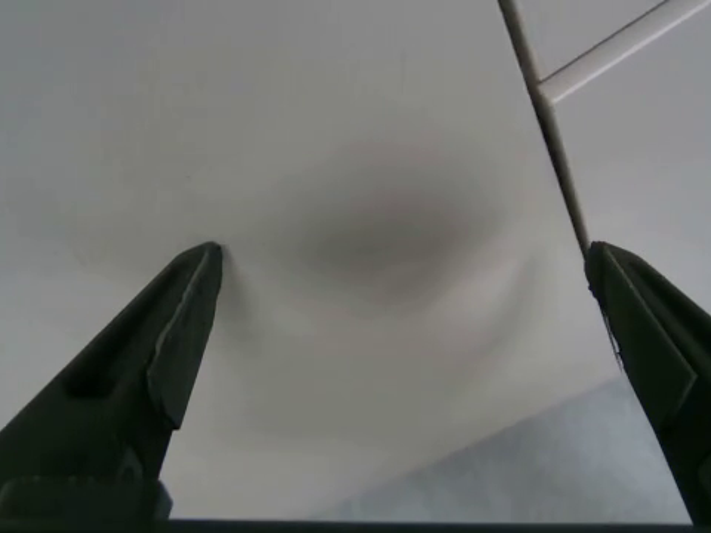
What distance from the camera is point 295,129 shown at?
4.40 inches

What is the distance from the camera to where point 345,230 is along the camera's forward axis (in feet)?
0.470

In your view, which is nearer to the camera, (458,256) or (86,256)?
(86,256)

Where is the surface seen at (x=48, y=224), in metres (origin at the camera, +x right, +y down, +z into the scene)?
(-0.069, -0.009, 0.110)

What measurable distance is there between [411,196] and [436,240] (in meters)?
0.027

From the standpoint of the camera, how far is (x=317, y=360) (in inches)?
8.04

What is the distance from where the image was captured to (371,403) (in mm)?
263

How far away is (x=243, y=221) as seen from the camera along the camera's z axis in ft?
0.419

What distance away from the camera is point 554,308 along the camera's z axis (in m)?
0.241

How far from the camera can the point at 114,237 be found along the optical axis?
11.9 centimetres

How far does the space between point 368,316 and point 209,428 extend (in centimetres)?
9.8

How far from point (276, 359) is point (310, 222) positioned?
0.251 feet

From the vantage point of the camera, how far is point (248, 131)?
0.109m

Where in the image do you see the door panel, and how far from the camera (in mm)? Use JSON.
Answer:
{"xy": [374, 193], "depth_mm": 135}

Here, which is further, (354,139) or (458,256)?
(458,256)

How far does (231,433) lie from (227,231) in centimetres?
14.2

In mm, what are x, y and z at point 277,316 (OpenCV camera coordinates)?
(-27, 17, 169)

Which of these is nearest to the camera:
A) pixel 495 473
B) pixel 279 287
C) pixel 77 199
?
pixel 77 199
